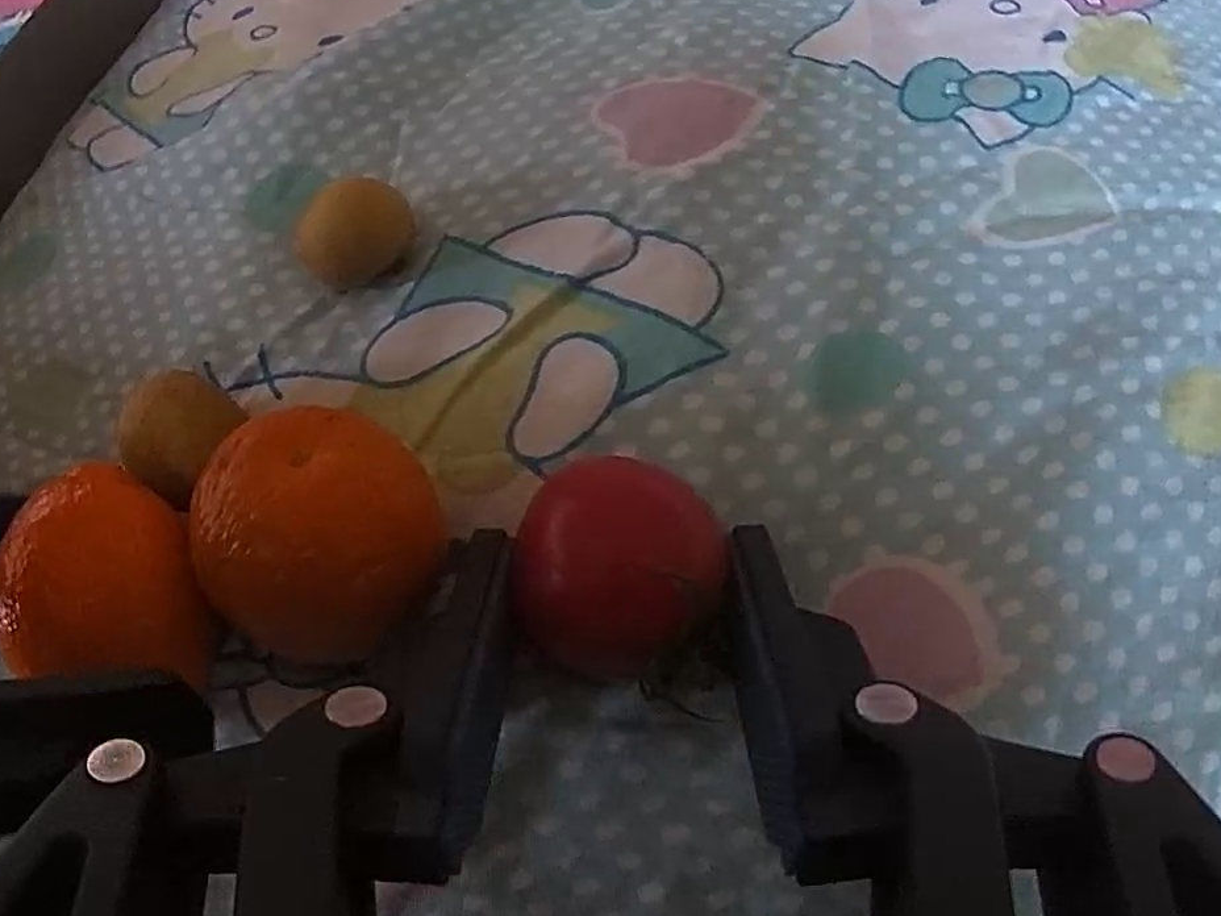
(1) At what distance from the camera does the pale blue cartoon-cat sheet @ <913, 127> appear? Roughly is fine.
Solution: It's 16 centimeters away.
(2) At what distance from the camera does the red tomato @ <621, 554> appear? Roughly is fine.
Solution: It's 10 centimeters away.
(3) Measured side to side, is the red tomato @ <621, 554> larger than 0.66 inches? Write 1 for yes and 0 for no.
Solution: 1
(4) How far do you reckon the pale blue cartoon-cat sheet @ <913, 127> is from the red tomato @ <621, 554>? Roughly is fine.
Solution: 11 centimeters
